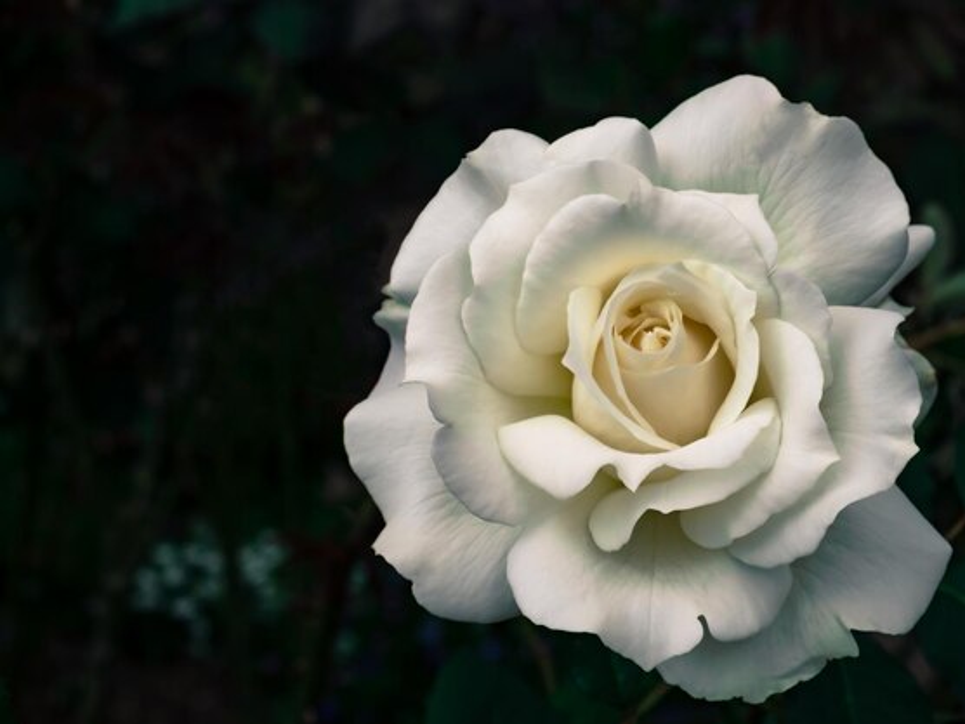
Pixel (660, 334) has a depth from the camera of 0.32 m.
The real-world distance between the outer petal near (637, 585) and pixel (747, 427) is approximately 0.03 m.
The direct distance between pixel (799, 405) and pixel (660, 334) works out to 0.03 m.
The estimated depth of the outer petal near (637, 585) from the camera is 0.31 m.
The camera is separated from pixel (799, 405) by 0.30 m.
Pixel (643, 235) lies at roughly 0.31 m from the camera.
